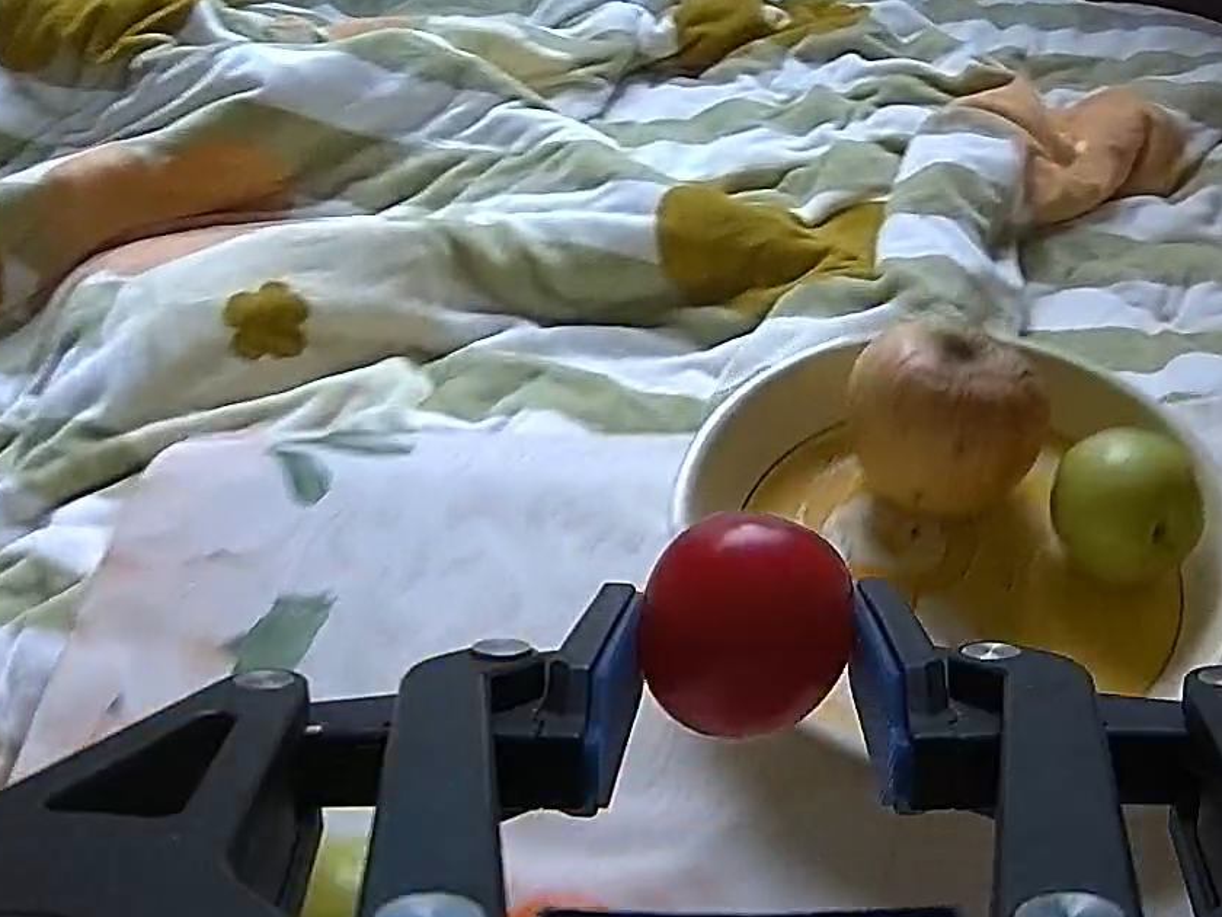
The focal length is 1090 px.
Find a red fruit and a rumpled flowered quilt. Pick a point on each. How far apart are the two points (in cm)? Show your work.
Red fruit: pixel (748, 625), depth ~ 13.2 cm
Rumpled flowered quilt: pixel (458, 204), depth ~ 83.8 cm
Gap in the image plane ~ 28.0 cm
Depth gap = 83.8 - 13.2 = 70.6 cm
Distance = sqrt(gap in the image plane**2 + depth gap**2) = sqrt(28.0**2 + 70.6**2) = 75.9 cm
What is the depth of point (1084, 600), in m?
0.353
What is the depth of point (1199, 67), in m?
1.069
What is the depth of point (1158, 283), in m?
0.837
